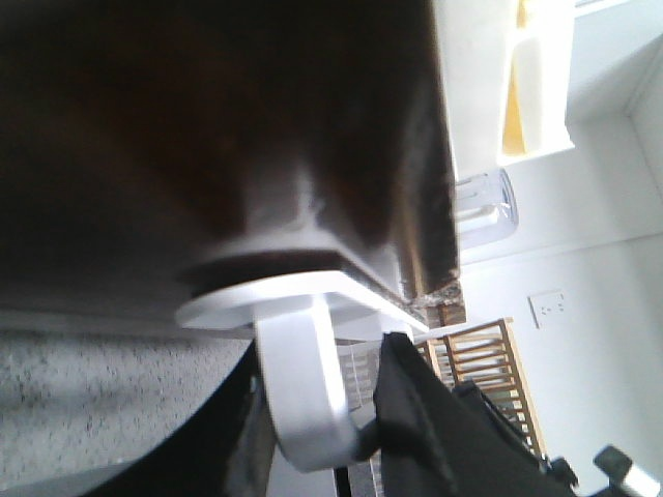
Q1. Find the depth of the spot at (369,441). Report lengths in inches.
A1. Around 4.0 inches.

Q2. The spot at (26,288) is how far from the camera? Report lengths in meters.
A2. Around 0.088 meters.

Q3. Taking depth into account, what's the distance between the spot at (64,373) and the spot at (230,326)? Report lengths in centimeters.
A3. Straight line: 17.6 centimeters.

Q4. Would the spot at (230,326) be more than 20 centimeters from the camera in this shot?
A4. Nope.

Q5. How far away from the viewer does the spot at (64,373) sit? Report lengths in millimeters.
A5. It's 235 millimeters away.

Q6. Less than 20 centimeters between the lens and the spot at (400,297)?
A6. Yep.

